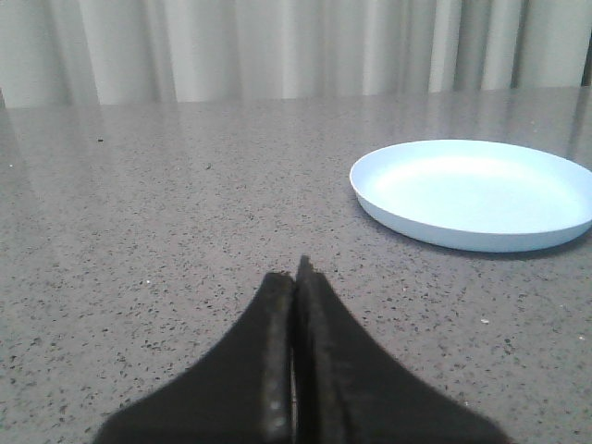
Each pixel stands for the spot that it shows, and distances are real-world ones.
<question>how far apart the spot at (38, 245) and the spot at (141, 338)</question>
<answer>14.5 cm</answer>
<question>Find the distance between the spot at (51, 29) and the camera.</question>
<answer>72.2 cm</answer>
<question>What's the camera's distance to the spot at (123, 109)?</question>
<answer>72.1 cm</answer>
